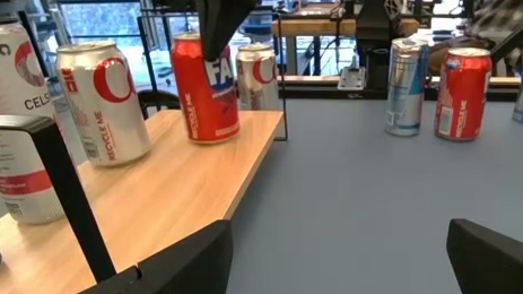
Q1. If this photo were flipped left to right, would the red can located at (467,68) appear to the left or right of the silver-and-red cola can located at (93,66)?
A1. left

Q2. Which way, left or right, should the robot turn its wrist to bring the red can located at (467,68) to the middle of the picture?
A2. right

